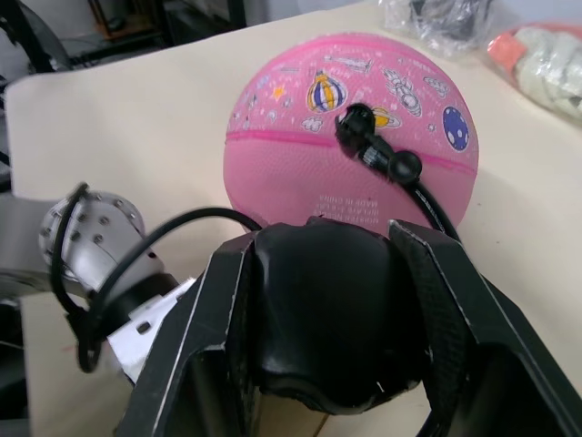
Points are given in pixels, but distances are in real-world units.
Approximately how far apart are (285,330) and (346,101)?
0.520 feet

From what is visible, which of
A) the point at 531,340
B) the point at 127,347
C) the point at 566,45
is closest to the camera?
the point at 531,340

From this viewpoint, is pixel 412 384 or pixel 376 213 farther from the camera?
pixel 376 213

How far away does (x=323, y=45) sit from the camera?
0.22 meters

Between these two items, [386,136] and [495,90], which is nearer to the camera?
[386,136]

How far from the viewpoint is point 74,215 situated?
21.4 centimetres

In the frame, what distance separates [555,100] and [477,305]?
1.641ft

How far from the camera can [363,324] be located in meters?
0.07

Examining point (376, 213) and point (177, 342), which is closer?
point (177, 342)

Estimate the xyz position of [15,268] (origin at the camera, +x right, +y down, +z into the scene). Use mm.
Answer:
(-164, 31, 212)

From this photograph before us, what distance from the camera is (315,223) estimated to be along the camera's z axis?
0.291ft

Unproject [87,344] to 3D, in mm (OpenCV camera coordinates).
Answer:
(-114, 72, 199)

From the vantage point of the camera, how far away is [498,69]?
51.4 cm

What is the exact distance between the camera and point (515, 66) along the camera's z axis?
478mm

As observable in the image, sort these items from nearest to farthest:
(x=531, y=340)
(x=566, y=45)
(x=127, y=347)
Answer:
1. (x=531, y=340)
2. (x=127, y=347)
3. (x=566, y=45)

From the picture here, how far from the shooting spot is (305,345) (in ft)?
0.22

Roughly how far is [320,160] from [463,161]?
0.295 feet

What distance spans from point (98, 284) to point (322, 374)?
180mm

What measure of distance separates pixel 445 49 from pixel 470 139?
0.43 m

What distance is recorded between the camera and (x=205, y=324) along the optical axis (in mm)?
60

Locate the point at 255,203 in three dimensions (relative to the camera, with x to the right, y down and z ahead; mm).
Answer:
(-21, -9, 232)

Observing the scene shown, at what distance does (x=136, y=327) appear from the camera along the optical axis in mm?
189

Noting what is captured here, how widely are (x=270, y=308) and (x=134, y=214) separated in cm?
19.2
